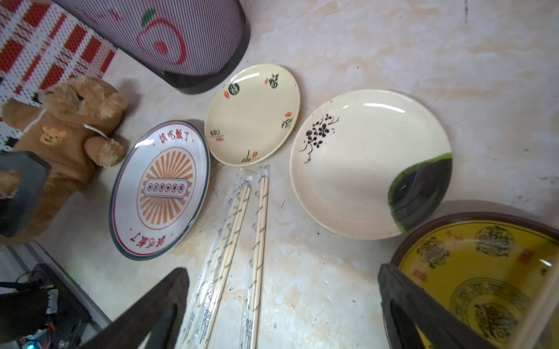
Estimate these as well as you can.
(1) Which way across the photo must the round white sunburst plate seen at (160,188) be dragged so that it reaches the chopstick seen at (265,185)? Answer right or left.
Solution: Right
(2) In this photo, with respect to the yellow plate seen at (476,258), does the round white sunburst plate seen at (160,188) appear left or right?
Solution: Left
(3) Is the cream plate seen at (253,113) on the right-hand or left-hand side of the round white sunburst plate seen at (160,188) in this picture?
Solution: Right
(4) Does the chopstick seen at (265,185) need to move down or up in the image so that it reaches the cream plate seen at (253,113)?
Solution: Up
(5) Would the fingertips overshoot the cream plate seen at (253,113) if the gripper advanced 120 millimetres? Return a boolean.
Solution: False
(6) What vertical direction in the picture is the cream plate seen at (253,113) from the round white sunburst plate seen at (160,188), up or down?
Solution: Up
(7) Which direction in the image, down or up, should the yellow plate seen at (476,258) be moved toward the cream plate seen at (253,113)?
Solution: Up
